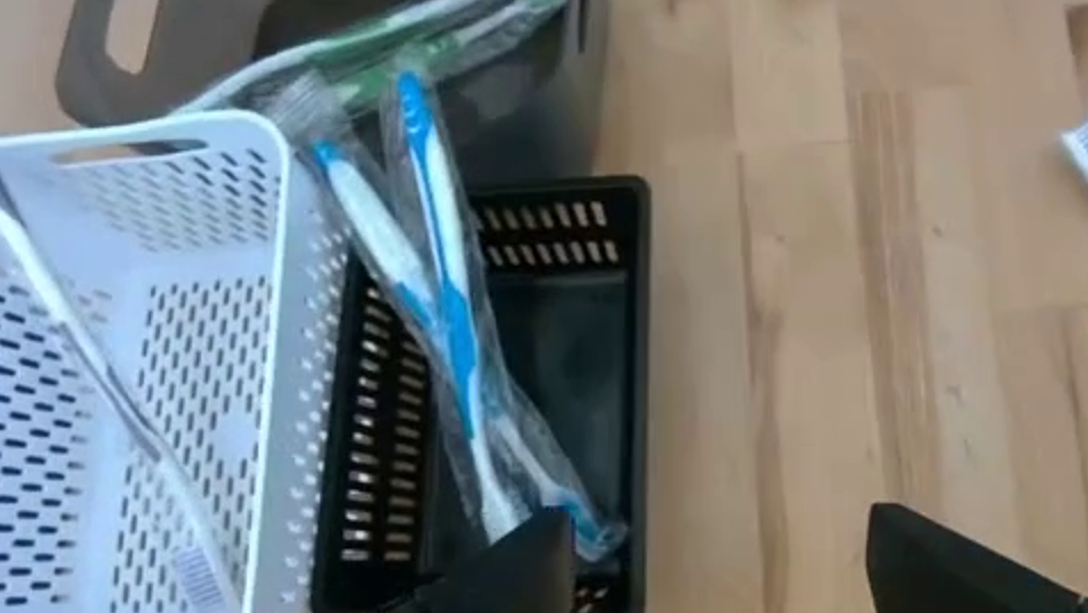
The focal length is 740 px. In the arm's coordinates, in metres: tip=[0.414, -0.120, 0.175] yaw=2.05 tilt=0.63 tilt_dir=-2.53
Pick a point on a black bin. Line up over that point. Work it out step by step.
Black bin: at (574, 373)
Going straight down, the gripper lands at: (723, 577)
Offset right in the picture ≈ -0.058 m
Offset up in the picture ≈ 0.081 m
Picture right, in the arm's axes = (cos(yaw), sin(yaw)) = (cos(2.05), sin(2.05)) = (-0.461, 0.887)
Picture up, in the arm's axes = (-sin(yaw), cos(yaw)) = (-0.887, -0.461)
Move = offset right × picture right + offset up × picture up = -0.058 × (-0.461, 0.887) + 0.081 × (-0.887, -0.461) = (-0.045, -0.089) m
Target = tip + move = (0.414, -0.120) + (-0.045, -0.089) = (0.369, -0.209) m
Distance to move = √((-0.045)² + (-0.089)²) = 0.100 m
Lined up to begin with (within 0.02 m)? 0.100 ≥ 0.02, so no
